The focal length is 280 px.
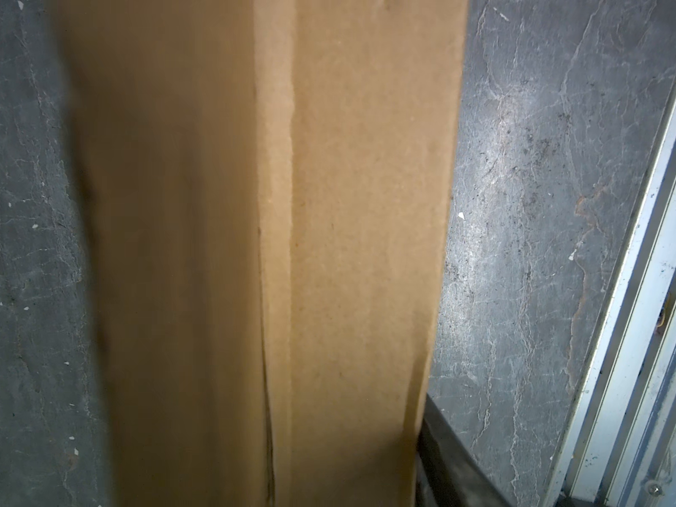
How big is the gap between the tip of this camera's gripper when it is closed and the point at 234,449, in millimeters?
37

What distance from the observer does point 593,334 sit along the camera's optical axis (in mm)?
230

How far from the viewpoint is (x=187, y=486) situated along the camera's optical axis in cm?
11.9

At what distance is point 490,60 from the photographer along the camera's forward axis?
20.0 centimetres

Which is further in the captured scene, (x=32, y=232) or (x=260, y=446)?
(x=32, y=232)

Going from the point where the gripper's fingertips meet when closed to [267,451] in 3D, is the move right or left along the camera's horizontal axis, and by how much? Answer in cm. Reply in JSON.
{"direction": "left", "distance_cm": 2.0}

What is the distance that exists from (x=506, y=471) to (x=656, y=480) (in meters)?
0.12

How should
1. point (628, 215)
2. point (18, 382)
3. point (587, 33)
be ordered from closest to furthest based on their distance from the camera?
point (587, 33)
point (628, 215)
point (18, 382)

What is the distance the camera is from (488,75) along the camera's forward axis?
0.20 metres

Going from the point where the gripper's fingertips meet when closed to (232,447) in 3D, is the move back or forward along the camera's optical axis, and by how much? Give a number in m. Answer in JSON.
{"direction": "back", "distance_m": 0.028}

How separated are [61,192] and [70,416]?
19.8 cm

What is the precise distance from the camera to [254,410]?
8.1 centimetres

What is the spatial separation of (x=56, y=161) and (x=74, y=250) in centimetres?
7.1

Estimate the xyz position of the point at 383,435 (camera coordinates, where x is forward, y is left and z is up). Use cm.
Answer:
(7.5, -1.2, -4.4)

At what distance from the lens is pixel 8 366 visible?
274mm

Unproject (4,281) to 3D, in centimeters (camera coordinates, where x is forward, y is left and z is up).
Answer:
(25.9, 29.9, -2.3)

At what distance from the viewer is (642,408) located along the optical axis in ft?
0.78

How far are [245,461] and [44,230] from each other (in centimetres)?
30.0

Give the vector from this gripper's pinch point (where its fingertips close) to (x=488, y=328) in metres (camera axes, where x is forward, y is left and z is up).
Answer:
(0.139, -0.124, -0.010)

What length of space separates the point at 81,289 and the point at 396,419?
0.990ft

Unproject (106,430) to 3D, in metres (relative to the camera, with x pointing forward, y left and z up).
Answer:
(0.278, 0.218, -0.156)

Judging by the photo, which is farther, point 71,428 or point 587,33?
point 71,428

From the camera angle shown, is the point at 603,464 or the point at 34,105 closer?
the point at 34,105

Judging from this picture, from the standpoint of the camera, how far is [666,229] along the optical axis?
213 mm

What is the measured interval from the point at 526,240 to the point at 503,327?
0.07 m

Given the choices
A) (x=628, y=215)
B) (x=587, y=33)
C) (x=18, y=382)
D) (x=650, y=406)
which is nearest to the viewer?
(x=587, y=33)

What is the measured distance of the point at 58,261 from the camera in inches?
9.91
